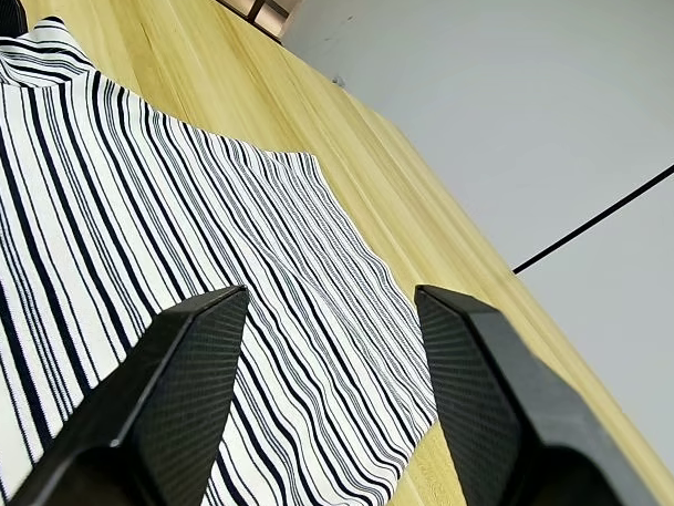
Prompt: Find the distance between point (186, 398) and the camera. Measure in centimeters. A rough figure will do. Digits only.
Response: 7

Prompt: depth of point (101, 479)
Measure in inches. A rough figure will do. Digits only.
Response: 2

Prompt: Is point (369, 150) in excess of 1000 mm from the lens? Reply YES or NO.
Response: NO.

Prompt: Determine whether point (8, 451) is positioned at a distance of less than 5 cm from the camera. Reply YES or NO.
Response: NO.

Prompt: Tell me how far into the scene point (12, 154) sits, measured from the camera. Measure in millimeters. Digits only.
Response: 178

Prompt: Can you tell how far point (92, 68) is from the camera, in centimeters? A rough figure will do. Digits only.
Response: 26

